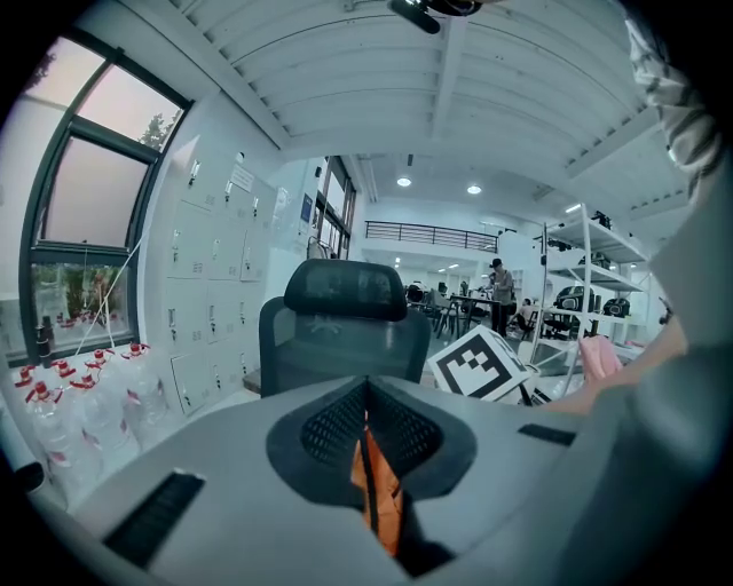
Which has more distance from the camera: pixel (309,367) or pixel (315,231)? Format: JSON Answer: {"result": "pixel (315,231)"}
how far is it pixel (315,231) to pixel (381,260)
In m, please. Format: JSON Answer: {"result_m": 2.73}
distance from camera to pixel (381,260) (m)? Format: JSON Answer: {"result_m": 5.85}
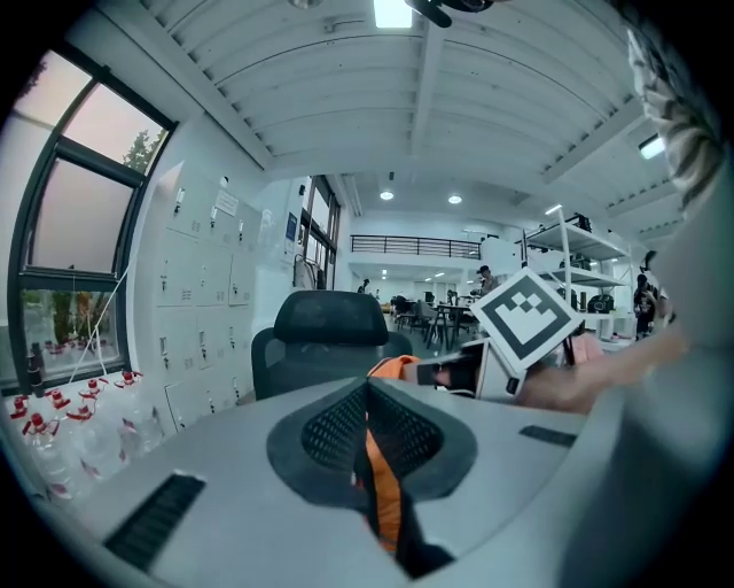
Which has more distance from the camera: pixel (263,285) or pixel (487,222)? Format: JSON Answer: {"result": "pixel (487,222)"}
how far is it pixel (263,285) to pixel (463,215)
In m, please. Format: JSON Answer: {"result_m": 6.07}
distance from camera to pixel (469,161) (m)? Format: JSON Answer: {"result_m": 1.66}
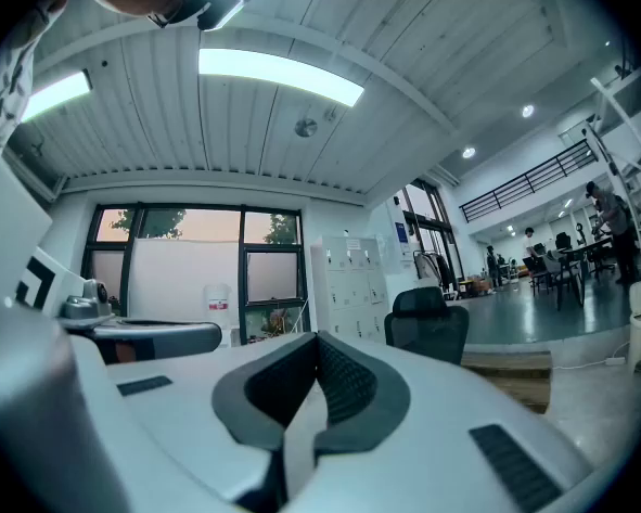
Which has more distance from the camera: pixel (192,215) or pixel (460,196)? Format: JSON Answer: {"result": "pixel (460,196)"}
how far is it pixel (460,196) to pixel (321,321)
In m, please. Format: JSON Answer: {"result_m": 6.87}
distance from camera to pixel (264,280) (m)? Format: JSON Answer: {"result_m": 2.42}
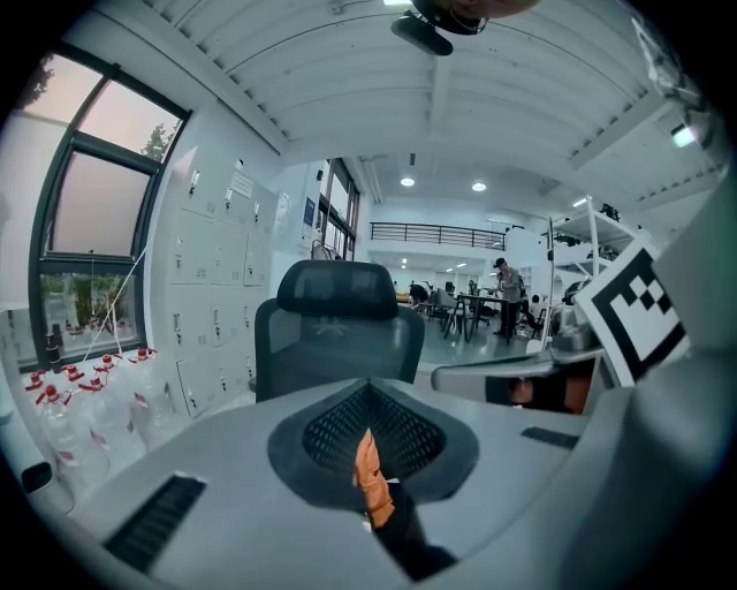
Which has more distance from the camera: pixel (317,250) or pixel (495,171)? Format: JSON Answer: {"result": "pixel (495,171)"}
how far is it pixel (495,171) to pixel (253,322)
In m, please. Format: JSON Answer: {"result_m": 7.00}
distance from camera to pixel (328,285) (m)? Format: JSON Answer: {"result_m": 0.52}
